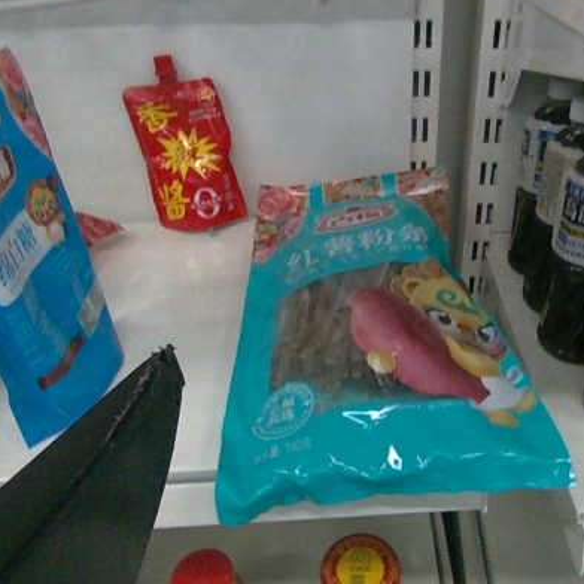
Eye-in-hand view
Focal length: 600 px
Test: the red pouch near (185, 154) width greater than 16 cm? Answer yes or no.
no
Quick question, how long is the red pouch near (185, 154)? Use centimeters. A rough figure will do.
17 cm
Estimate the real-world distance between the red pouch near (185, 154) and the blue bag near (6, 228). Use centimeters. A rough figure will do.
26 cm
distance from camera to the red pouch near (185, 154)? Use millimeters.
597 mm
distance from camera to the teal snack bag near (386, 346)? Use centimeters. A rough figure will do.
39 cm
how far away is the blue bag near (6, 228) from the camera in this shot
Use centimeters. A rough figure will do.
35 cm
